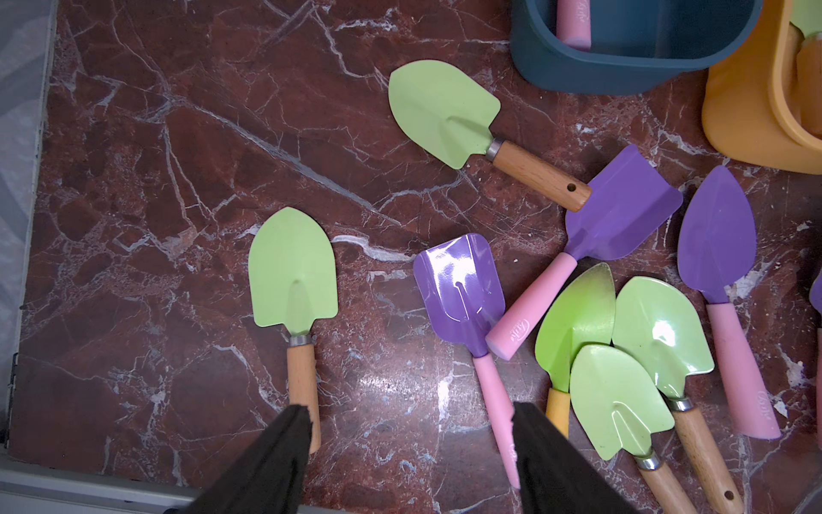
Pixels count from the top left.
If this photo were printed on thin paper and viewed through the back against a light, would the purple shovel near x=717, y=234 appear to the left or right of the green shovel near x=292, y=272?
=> Left.
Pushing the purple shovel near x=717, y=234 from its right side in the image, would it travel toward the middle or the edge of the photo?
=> The middle.
